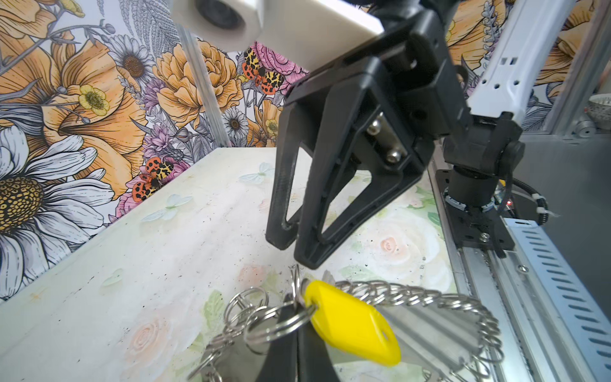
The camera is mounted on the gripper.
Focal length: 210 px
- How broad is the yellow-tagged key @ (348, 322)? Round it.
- 2 cm
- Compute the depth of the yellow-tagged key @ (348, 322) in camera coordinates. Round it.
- Depth: 8 cm.
